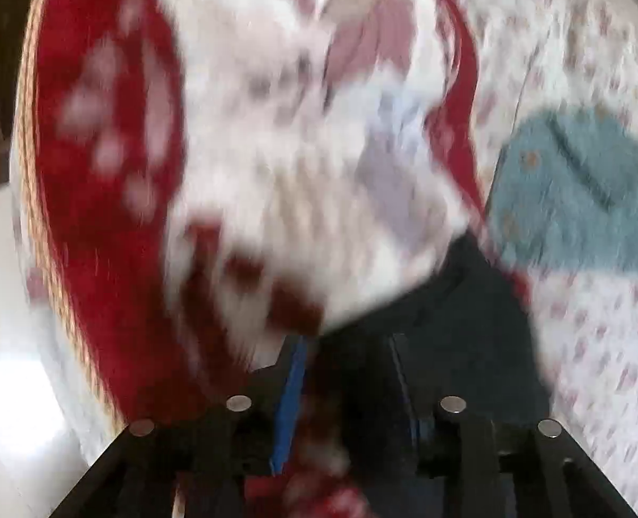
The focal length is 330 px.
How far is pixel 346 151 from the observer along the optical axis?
0.227 m

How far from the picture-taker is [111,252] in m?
0.117

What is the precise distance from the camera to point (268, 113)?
0.633 feet

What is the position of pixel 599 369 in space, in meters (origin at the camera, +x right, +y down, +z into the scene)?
(0.503, 0.200, 0.401)

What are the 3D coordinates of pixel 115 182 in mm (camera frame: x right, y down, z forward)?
(-90, -33, 120)

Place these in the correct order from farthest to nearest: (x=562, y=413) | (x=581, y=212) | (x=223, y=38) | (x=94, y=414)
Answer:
(x=562, y=413)
(x=581, y=212)
(x=223, y=38)
(x=94, y=414)

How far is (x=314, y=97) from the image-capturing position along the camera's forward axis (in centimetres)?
21.5

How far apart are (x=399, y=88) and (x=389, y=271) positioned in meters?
0.183

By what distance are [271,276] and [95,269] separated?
0.081 metres

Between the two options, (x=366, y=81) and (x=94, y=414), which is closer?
(x=94, y=414)

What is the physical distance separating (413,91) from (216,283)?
10.54 inches

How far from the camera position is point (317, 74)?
20.2cm

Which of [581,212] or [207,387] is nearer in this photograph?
[207,387]

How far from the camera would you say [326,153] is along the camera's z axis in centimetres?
21.3

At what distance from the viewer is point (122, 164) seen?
0.123 m

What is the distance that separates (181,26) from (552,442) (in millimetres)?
217

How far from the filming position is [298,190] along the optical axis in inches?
7.19

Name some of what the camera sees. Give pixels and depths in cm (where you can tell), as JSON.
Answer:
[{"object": "blue-grey cloth", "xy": [614, 196], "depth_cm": 34.1}, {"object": "floral sheet", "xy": [614, 344], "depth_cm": 39.1}, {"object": "pants", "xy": [464, 344]}, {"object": "red blanket", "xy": [85, 185], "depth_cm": 11.1}]
